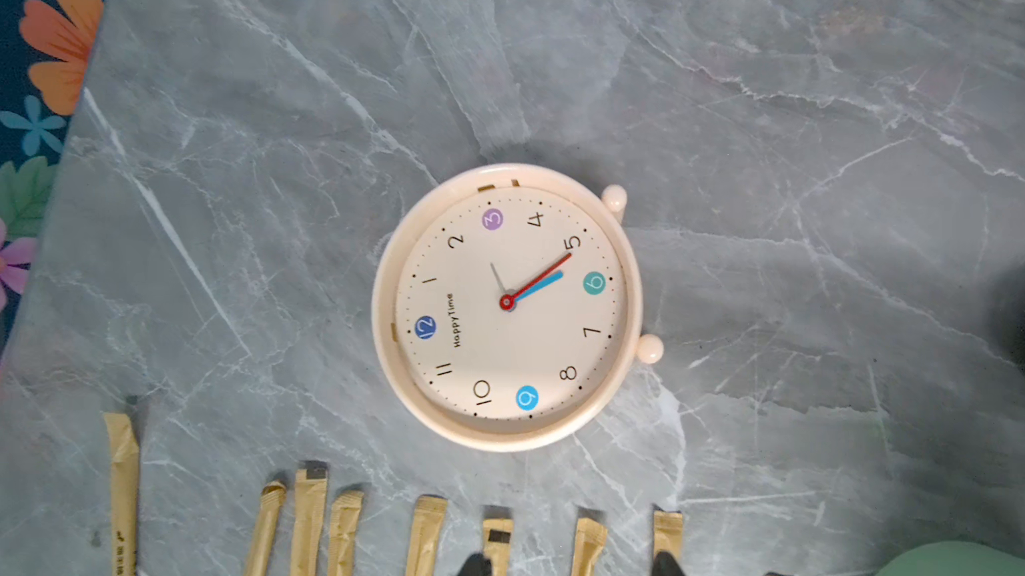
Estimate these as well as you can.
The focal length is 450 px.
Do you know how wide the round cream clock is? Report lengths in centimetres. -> ~12.1 centimeters
